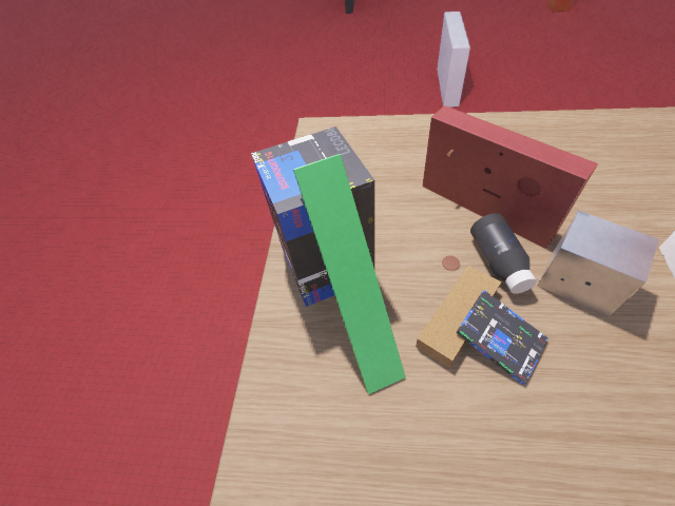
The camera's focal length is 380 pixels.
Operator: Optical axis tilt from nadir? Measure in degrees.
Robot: 37°
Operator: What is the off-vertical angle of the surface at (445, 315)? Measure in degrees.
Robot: 90°
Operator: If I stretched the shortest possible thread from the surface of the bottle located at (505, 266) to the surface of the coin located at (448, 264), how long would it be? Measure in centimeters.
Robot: 3 cm
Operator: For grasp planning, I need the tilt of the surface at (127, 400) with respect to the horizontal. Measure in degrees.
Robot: 0°
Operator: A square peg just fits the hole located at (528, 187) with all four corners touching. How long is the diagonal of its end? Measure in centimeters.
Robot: 3 cm
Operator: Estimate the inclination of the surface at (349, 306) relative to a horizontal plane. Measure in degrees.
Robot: 54°
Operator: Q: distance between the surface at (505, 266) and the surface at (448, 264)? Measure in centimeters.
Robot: 7 cm
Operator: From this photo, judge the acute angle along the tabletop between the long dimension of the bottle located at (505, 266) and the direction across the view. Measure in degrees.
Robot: 78°
